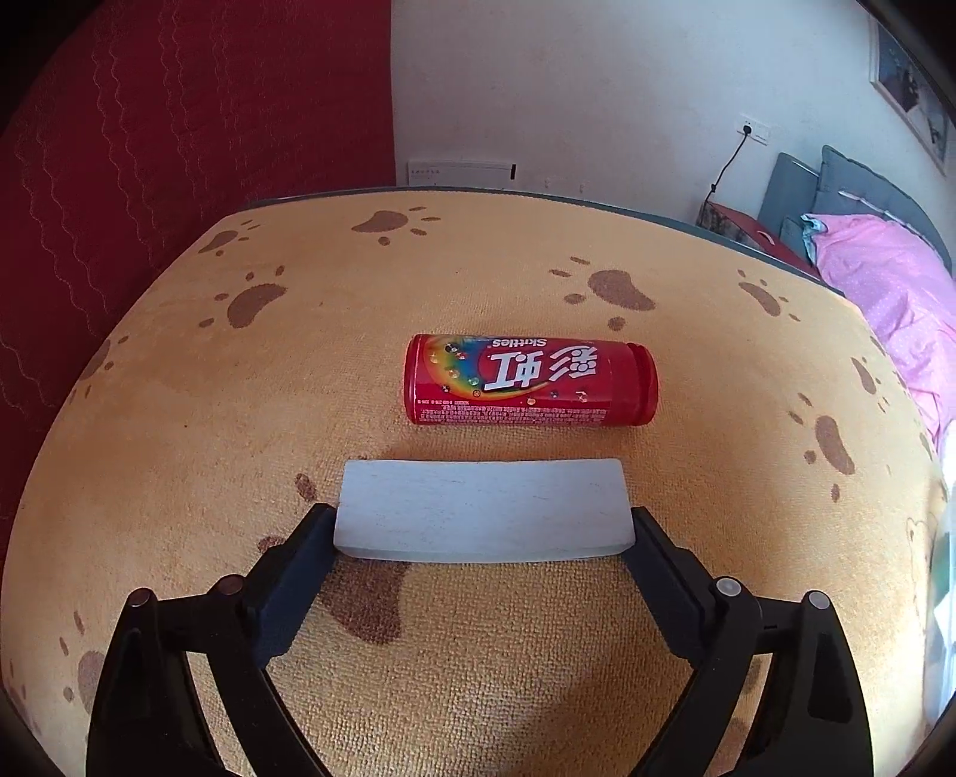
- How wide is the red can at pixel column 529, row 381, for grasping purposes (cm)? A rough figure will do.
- approximately 3cm
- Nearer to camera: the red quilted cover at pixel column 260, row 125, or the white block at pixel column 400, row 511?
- the white block
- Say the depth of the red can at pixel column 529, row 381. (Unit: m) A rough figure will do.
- approximately 0.12m
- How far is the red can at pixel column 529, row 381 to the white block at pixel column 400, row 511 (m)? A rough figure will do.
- approximately 0.06m
